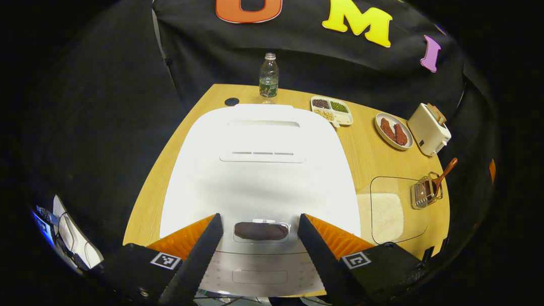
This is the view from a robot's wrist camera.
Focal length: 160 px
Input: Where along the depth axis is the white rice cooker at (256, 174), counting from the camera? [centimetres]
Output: 18.0 cm.
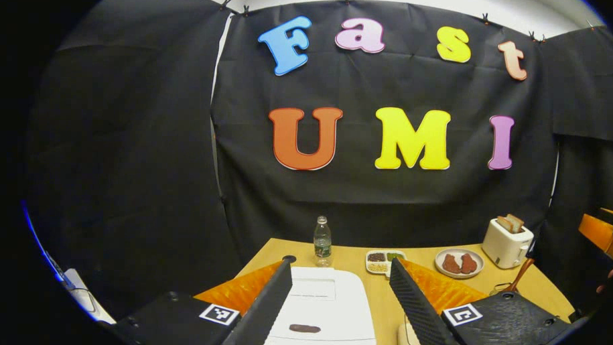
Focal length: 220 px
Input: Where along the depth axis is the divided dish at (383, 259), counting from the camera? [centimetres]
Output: 64.2 cm.
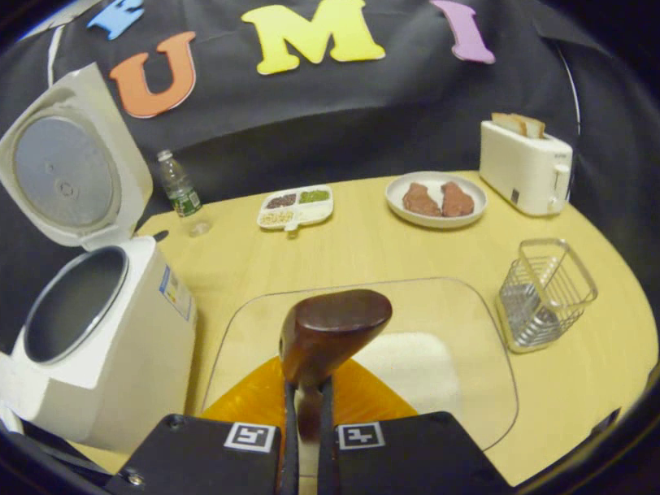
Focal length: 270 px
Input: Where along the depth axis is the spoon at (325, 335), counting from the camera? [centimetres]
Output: 6.8 cm.
